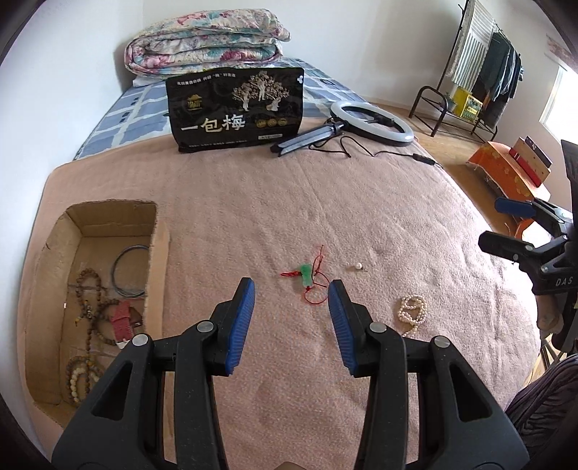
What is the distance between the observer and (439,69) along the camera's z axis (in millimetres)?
1420

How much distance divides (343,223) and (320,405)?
0.237m

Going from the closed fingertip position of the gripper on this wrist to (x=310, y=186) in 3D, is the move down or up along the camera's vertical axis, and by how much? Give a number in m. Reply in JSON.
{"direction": "up", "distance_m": 0.100}

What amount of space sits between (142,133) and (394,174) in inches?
22.92

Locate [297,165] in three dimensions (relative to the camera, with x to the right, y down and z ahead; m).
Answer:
(0.014, -0.110, 0.380)

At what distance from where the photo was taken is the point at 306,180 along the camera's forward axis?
0.359m

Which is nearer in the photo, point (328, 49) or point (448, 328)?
point (448, 328)

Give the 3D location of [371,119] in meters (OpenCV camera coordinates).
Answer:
(0.255, -0.338, 0.607)

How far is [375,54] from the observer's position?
4.224 feet

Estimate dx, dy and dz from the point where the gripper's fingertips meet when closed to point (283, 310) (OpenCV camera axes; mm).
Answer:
(-6, 52, 95)

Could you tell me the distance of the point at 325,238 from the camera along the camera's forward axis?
290mm

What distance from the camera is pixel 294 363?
192mm

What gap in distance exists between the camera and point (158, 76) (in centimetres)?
67.2

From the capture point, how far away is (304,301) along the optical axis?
9.23 inches

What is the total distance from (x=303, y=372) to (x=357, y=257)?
6.19 inches

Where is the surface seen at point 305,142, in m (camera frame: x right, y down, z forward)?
(0.030, -0.163, 0.406)

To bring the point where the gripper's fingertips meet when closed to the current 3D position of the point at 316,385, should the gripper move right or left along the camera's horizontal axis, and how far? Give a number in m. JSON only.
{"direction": "right", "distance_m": 0.027}

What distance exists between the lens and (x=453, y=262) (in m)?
0.294

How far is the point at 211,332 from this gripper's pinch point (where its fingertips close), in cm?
6.5

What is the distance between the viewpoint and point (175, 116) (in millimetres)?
305

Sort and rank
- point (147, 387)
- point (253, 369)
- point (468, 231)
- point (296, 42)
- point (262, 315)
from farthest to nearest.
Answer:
1. point (296, 42)
2. point (468, 231)
3. point (262, 315)
4. point (253, 369)
5. point (147, 387)

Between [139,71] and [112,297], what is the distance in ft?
3.113

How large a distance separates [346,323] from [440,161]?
1.616 meters

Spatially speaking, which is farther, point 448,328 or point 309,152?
point 309,152

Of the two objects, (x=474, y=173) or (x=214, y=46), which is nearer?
(x=214, y=46)

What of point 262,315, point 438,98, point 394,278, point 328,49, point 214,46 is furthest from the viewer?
point 438,98

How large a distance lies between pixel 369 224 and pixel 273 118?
0.243 metres
